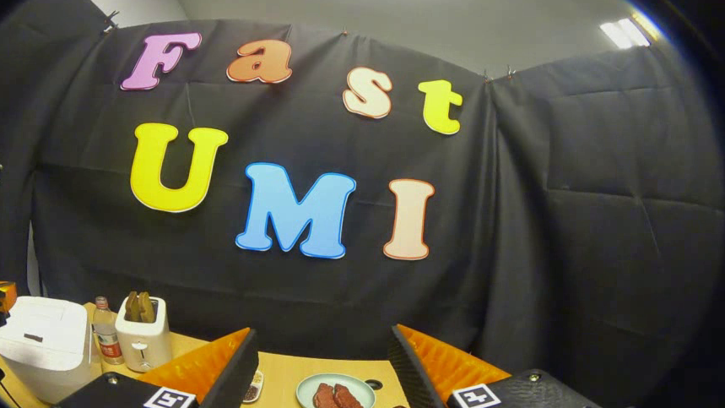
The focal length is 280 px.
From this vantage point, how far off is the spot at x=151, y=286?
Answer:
It's 667 mm away.
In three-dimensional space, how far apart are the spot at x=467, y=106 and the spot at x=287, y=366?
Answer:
1292 mm
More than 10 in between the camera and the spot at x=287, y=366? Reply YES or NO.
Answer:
YES
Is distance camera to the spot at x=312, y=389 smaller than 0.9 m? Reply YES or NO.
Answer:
YES
